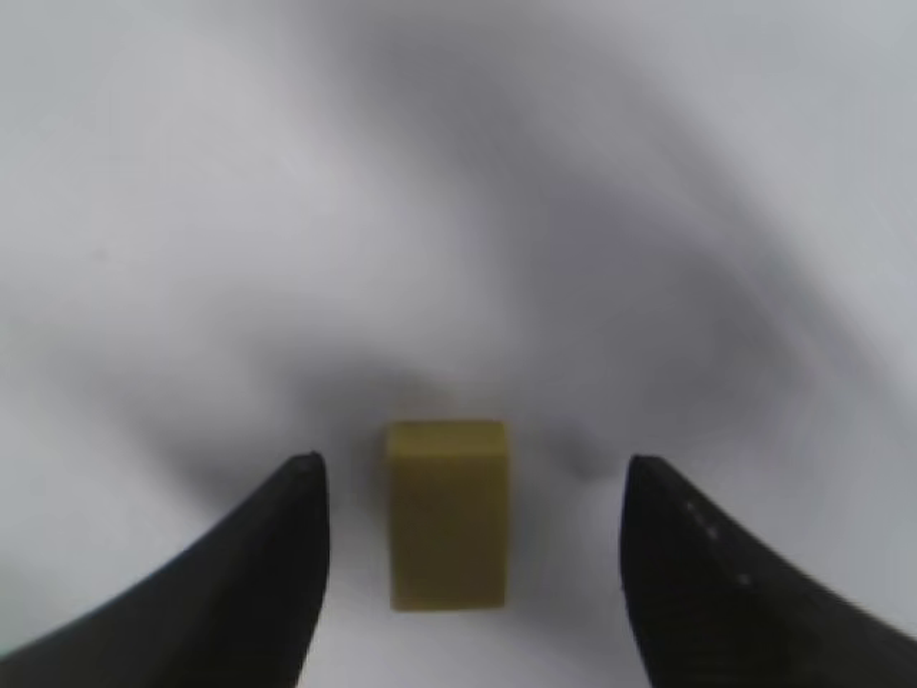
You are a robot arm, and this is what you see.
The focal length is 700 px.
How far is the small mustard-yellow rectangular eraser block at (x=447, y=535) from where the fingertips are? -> I estimate 0.9 cm.
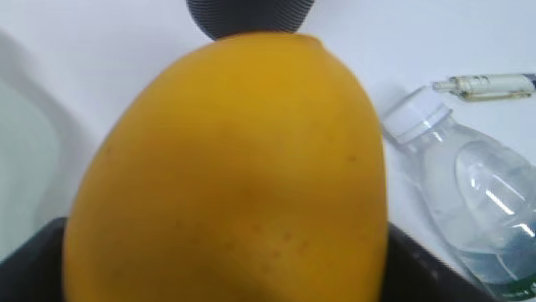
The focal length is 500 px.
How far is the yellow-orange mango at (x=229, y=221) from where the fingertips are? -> I estimate 4.6 cm.
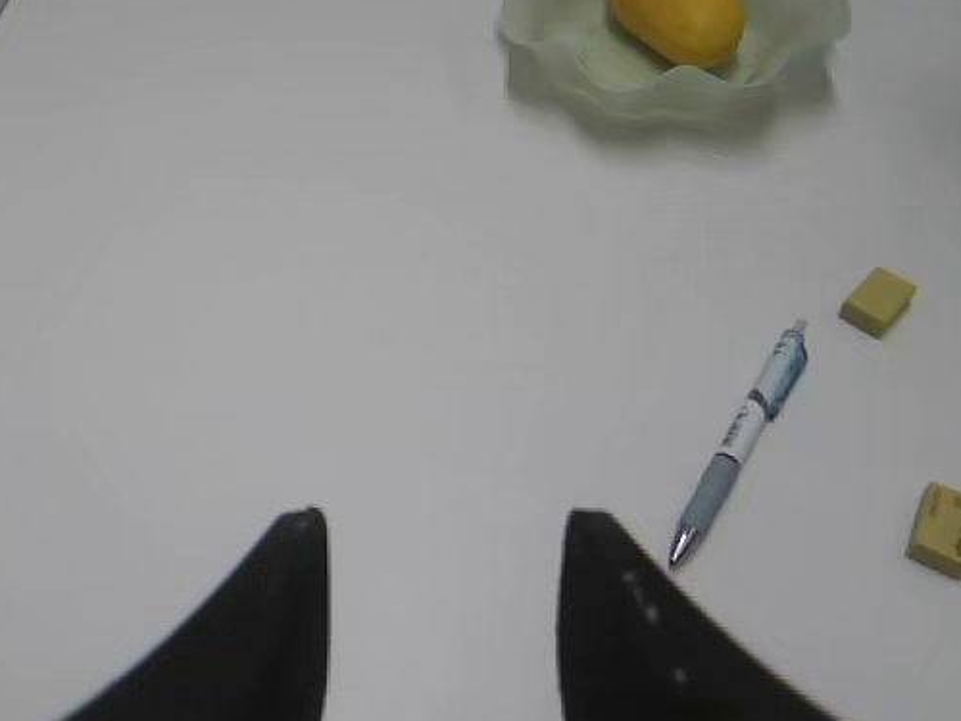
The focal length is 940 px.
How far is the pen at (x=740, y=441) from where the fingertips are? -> I estimate 31.7 cm.
